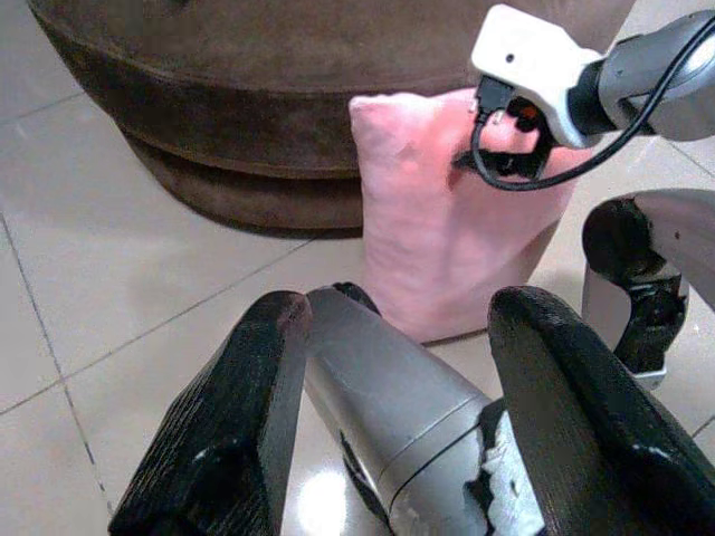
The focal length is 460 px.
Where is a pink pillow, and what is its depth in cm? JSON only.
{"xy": [450, 239], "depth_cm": 49.7}
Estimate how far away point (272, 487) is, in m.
0.066
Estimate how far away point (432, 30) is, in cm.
43.9
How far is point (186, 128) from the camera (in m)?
0.558
